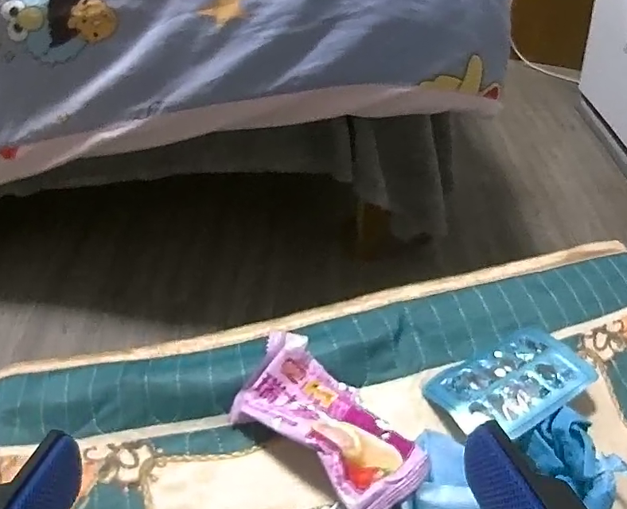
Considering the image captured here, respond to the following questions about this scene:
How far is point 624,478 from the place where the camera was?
0.229 meters

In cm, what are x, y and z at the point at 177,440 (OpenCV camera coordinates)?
(-7.7, 10.5, 25.7)

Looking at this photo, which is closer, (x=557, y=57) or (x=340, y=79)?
(x=340, y=79)

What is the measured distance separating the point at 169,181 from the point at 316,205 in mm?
272

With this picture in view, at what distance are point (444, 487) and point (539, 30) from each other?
1405 millimetres

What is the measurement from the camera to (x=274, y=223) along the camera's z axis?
754 mm

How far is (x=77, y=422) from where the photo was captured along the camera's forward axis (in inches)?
10.22

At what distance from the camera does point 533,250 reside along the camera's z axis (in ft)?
2.329

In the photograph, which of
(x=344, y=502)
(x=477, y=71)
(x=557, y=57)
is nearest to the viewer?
(x=344, y=502)

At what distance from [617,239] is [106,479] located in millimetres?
828

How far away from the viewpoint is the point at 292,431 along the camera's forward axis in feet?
0.770

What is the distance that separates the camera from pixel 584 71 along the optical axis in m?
1.021

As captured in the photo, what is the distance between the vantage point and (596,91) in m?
0.976

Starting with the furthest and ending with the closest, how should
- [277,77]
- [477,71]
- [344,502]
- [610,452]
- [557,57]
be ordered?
[557,57] → [277,77] → [477,71] → [610,452] → [344,502]

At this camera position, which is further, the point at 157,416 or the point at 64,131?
the point at 64,131

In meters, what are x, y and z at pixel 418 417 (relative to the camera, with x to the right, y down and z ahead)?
(0.062, 0.093, 0.269)

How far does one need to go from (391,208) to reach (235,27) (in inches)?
11.38

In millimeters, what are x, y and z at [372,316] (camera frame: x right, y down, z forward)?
(39, 40, 316)

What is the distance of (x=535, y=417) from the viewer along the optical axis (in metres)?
0.242

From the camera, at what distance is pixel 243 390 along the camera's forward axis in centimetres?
26.6

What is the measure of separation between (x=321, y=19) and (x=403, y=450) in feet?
1.197

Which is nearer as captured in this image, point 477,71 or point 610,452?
point 610,452

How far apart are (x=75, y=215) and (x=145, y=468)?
65.7cm
